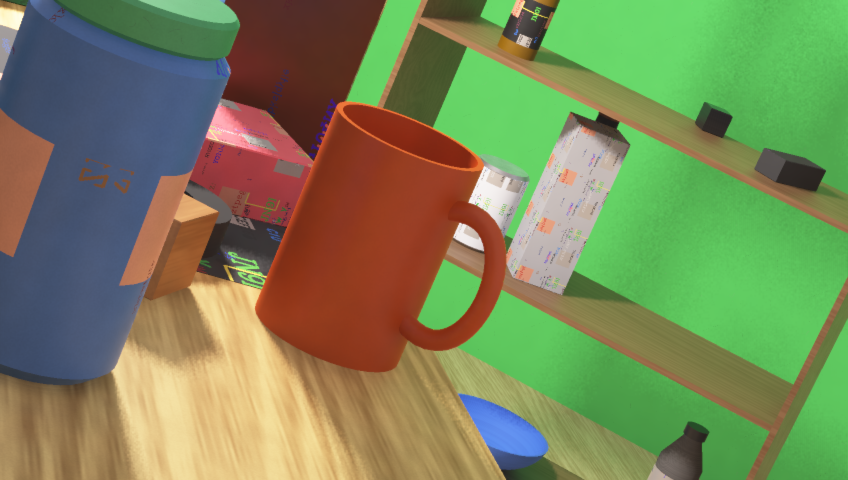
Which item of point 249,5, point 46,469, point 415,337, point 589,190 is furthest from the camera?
point 589,190

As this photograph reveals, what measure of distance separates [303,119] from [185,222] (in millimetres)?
270

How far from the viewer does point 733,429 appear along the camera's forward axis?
342.6cm

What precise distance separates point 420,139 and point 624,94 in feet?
4.837

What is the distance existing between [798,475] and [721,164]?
1.409m

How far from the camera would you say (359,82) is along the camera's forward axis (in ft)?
11.867

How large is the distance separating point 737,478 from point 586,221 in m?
1.312

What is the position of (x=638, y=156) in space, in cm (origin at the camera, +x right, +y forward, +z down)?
(40.0, 343.1, -15.6)

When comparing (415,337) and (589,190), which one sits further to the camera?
(589,190)

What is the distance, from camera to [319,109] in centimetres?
106.6

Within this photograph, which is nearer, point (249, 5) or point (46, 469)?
point (46, 469)

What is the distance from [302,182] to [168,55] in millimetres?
336

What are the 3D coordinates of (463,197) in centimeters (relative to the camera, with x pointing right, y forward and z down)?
(1.8, 82.9, -1.9)

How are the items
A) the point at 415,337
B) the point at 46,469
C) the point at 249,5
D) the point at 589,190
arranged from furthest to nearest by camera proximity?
the point at 589,190, the point at 249,5, the point at 415,337, the point at 46,469

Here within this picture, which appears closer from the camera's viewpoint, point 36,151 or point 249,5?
point 36,151

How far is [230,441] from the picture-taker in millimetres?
711

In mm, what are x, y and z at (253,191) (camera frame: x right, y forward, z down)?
(-91, 978, -26)

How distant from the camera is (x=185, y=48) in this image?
0.655m

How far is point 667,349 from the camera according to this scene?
2265 mm

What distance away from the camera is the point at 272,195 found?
0.984 metres

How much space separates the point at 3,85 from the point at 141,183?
6.2 cm

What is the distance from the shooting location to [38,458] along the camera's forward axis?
634 mm

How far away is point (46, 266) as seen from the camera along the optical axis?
0.667 metres
